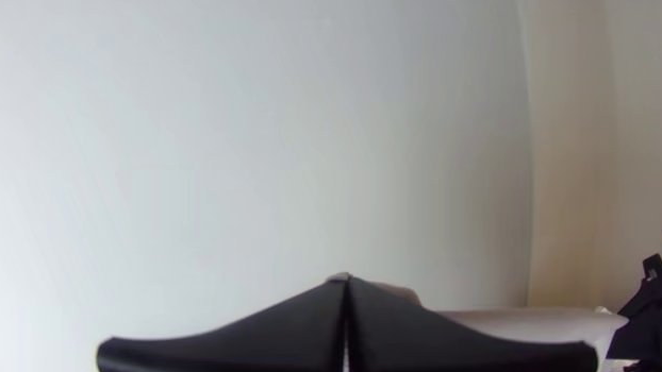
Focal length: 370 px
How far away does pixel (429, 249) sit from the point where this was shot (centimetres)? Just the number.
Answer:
76.7
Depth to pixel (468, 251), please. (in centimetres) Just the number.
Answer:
84.1
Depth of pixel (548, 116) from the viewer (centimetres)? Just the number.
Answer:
98.9
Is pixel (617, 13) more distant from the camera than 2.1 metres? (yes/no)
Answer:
no
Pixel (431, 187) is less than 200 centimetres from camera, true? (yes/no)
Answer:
yes
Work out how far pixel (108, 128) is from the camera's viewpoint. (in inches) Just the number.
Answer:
17.5
